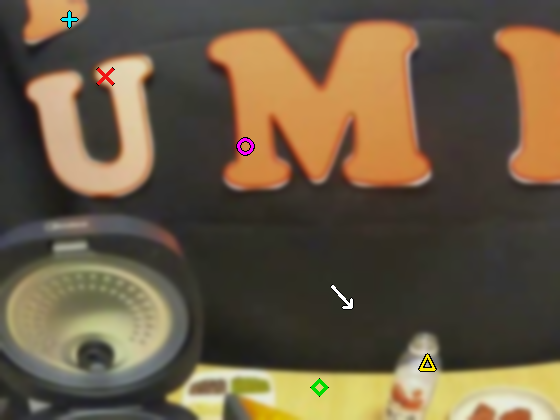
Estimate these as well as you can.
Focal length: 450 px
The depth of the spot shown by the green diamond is 0.73 metres.
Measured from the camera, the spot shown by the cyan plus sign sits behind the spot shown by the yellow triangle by 0.26 metres.
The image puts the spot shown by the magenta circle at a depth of 0.78 metres.
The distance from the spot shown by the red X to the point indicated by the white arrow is 0.70 metres.
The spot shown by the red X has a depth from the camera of 0.80 metres.
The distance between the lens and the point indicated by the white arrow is 0.80 metres.
